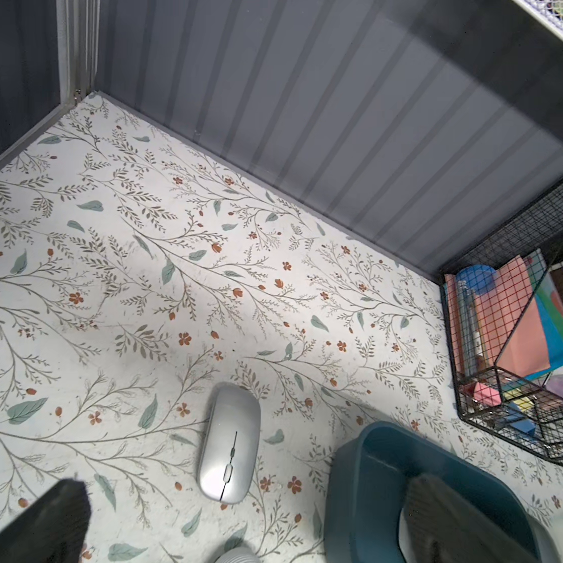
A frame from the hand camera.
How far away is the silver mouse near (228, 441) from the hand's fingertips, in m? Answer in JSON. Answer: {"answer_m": 0.262}
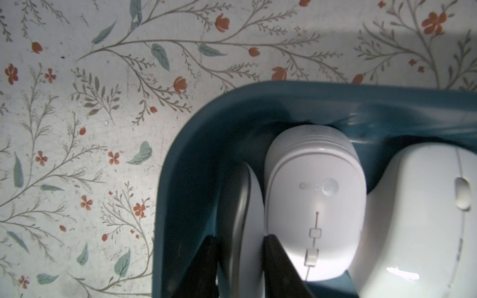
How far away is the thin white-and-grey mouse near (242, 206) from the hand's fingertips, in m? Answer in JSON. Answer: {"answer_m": 0.029}
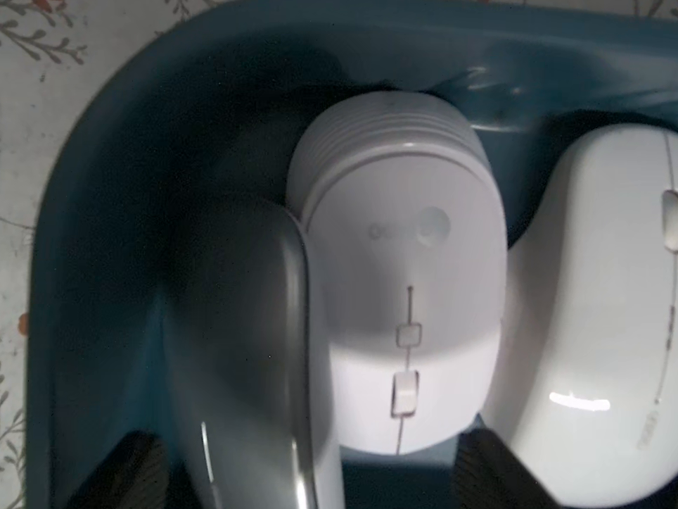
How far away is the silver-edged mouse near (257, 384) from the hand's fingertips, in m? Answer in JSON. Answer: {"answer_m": 0.016}
